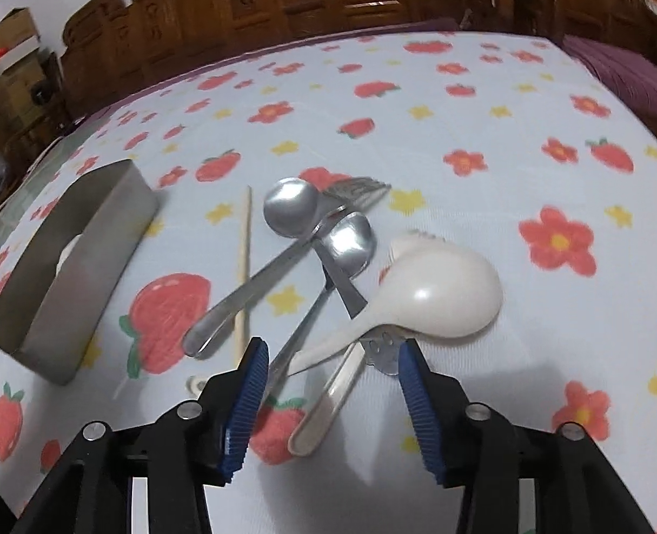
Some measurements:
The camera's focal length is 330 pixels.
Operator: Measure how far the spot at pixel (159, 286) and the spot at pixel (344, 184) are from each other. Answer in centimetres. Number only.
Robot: 15.4
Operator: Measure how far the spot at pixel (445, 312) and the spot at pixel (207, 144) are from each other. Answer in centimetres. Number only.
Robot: 33.1
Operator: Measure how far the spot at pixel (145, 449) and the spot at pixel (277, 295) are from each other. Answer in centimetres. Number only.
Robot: 13.6
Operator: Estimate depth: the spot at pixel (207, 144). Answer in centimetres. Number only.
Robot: 35.3
